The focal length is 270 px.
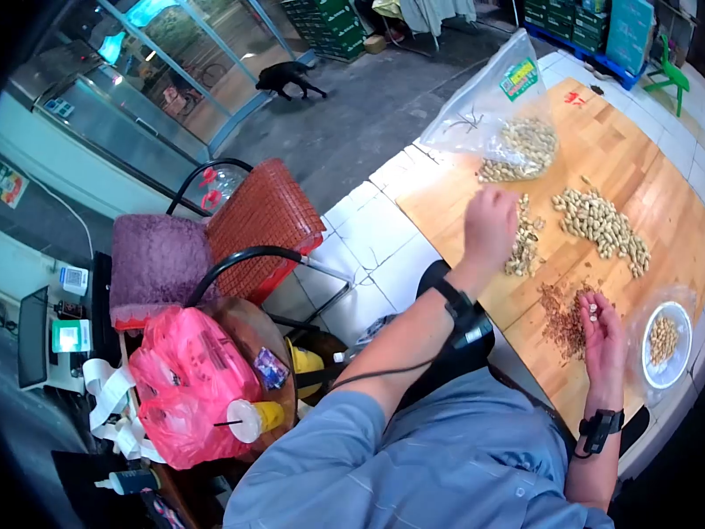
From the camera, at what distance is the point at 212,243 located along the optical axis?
1.094 metres

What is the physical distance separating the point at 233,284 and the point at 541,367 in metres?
0.991

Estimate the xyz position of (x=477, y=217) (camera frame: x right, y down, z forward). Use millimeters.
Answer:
(188, -72, 375)

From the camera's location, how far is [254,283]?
2.995 feet

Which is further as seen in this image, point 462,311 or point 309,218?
point 309,218

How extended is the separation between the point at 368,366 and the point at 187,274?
2.725 feet

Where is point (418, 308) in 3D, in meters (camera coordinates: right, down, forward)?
(0.097, 0.065, 0.390)

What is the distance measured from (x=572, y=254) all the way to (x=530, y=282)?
0.124 m

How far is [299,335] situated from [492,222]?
1119mm

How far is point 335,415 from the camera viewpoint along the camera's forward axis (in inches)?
10.35

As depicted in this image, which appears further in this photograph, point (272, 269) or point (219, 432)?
point (272, 269)

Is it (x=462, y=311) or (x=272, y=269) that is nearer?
(x=462, y=311)

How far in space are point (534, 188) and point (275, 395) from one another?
81.5cm

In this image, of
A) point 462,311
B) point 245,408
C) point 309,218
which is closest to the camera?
point 462,311

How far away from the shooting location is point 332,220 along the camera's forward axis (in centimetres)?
142.2

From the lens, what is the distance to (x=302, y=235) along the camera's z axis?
33.91 inches

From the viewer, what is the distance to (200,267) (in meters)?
0.950

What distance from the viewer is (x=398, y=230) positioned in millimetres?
1232

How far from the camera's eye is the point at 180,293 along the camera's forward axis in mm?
800

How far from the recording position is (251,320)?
69.1 cm

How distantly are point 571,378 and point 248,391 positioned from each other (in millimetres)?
726

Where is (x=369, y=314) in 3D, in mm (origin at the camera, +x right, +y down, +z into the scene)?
(74, 228, 1226)

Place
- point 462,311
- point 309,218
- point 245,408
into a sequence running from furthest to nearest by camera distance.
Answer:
point 309,218 > point 245,408 > point 462,311
